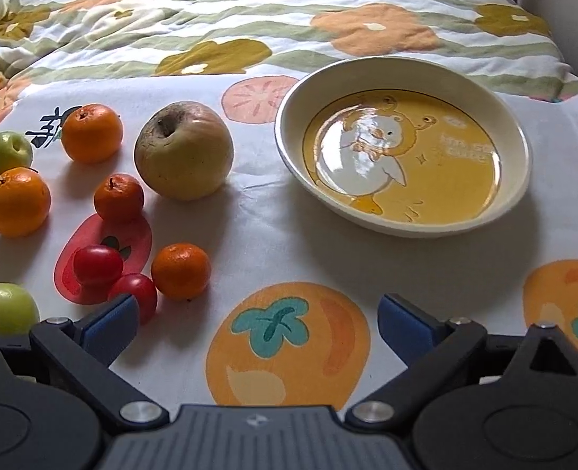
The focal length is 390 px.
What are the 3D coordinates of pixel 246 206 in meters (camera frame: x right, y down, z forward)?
(-0.030, -0.020, 0.285)

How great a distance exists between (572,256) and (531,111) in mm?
172

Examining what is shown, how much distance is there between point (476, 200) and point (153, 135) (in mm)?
235

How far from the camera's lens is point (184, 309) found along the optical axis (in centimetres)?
23.9

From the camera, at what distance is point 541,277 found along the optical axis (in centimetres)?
23.2

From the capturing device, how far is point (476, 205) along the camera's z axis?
0.26 metres

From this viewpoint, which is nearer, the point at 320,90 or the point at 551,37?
the point at 320,90

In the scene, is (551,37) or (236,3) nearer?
(551,37)

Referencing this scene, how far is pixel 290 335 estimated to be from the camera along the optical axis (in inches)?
8.93

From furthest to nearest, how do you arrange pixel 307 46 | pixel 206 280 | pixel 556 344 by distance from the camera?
pixel 307 46, pixel 206 280, pixel 556 344

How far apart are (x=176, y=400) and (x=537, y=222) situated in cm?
27.6

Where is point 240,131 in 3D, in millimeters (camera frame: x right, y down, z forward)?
(-42, -90, 334)

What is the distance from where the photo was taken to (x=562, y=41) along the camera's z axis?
0.88 meters

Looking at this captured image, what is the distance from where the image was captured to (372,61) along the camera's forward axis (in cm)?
33.2

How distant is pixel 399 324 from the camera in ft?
0.39

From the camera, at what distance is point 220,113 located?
35.2 centimetres

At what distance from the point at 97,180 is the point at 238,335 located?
0.19 meters

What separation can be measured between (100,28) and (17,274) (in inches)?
37.31

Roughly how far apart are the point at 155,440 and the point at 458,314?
0.706 feet

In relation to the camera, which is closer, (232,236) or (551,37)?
(232,236)

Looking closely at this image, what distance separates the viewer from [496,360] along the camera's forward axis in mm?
82

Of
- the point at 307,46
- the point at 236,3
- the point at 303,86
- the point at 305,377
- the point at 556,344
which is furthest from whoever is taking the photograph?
the point at 236,3

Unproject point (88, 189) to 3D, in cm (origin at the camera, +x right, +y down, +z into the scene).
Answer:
(-17.2, -3.7, 30.7)
